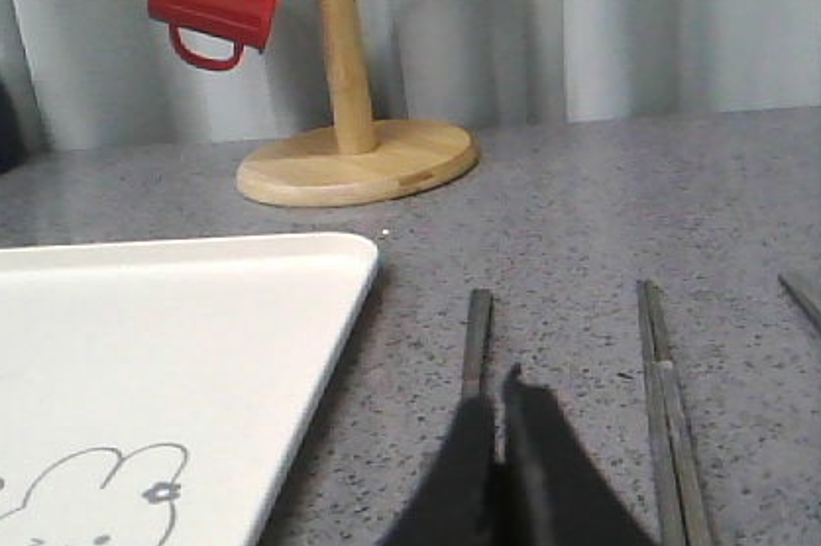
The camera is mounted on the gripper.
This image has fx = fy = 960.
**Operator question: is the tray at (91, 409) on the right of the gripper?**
no

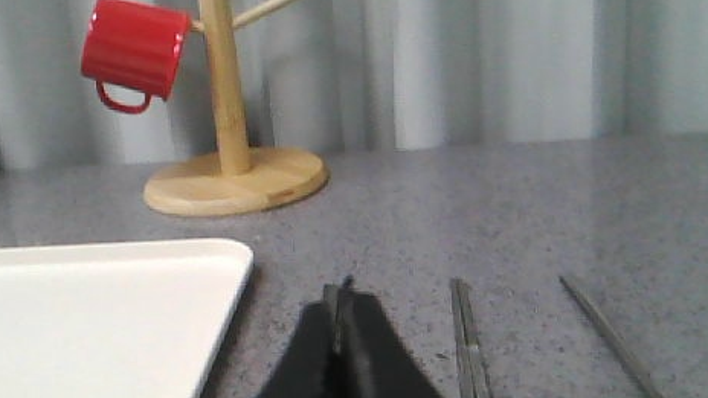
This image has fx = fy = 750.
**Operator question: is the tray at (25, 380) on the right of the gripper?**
no

